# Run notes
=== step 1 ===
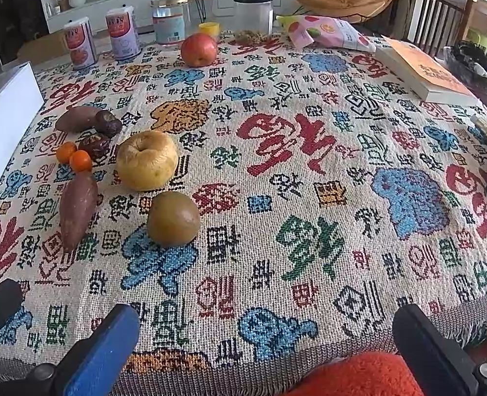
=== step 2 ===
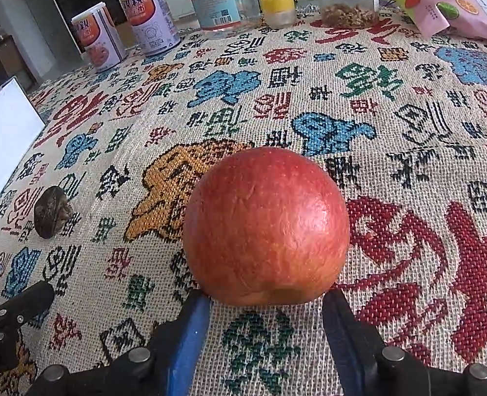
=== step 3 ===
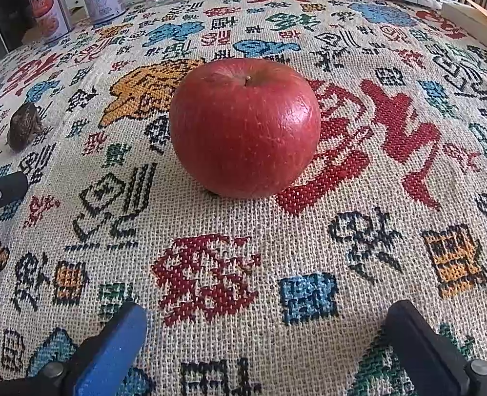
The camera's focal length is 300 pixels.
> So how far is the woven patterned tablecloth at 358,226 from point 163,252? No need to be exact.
0.09 m
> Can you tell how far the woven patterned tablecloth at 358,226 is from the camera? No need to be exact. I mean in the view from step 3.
0.13 m
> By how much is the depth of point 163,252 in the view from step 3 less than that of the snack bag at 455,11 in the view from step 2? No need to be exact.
0.11 m
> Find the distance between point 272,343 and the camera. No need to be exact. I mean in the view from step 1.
0.21 m
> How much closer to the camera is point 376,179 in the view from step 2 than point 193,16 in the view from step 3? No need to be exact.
0.18 m
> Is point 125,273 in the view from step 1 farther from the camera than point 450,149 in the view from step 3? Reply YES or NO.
YES
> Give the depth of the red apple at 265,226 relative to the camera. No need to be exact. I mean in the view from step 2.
0.08 m
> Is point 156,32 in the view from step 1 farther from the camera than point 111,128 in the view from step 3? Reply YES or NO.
YES
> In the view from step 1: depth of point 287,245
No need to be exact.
0.26 m
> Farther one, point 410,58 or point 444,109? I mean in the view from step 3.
point 410,58
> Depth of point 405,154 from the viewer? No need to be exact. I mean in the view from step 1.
0.35 m
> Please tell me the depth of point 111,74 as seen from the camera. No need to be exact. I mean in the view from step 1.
0.55 m
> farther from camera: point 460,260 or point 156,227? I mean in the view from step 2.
point 156,227
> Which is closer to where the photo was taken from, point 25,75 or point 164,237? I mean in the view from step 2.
point 164,237
